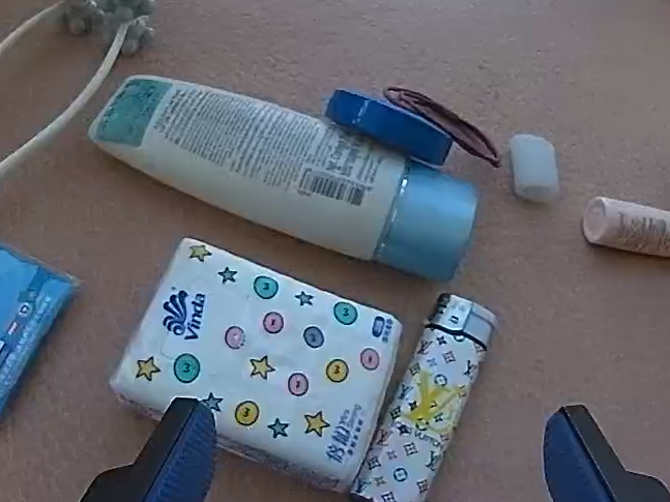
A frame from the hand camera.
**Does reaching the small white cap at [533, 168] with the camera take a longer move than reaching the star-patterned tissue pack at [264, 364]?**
yes

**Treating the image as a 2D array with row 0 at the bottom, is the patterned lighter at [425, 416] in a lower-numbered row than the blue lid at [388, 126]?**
yes

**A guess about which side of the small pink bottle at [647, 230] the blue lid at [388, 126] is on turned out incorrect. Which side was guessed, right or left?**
right

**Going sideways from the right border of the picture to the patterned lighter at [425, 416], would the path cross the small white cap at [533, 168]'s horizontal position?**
yes

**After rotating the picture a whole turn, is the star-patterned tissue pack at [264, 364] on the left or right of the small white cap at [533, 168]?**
left

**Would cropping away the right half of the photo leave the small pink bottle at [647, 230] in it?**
no

